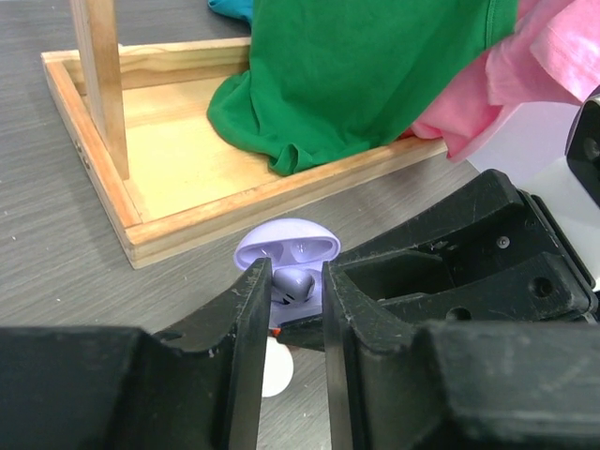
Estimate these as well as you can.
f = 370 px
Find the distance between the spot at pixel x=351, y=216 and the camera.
I'd estimate 0.450 meters.

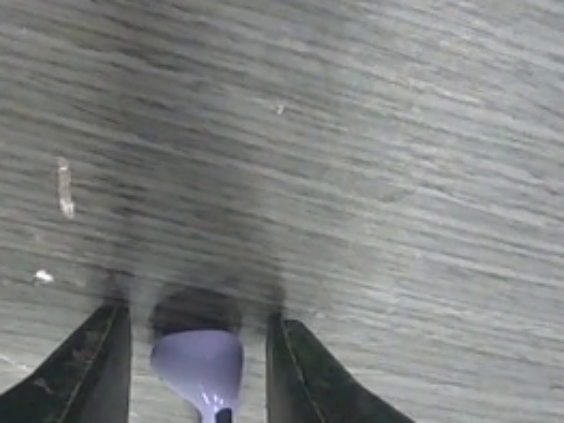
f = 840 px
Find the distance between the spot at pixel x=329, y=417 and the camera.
I'd estimate 0.095 meters.

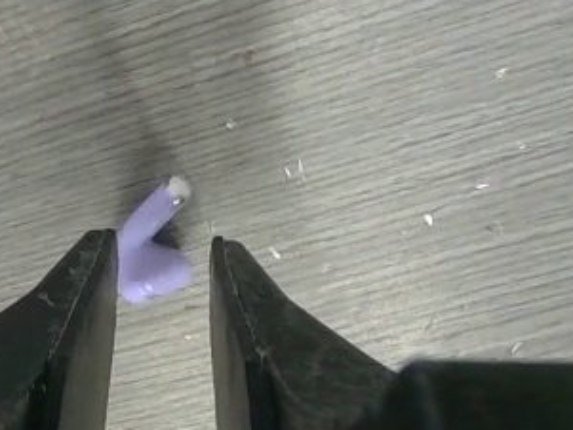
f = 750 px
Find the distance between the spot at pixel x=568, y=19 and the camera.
I'd estimate 0.146 meters.

